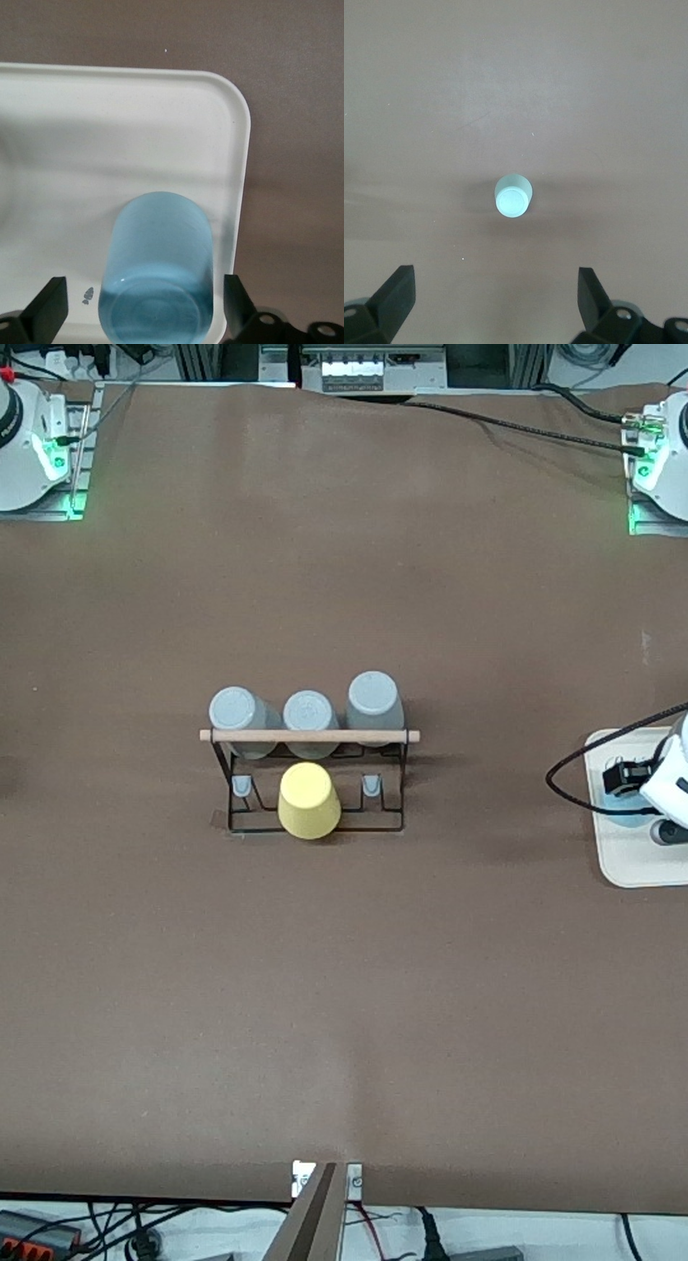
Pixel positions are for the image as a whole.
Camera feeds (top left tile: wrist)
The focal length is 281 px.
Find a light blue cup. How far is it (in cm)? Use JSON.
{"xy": [158, 263], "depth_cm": 12.7}
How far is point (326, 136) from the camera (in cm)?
19.2
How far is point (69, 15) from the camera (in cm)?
17.6
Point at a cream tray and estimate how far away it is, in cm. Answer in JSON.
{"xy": [75, 109], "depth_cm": 18.9}
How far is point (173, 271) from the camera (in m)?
0.125
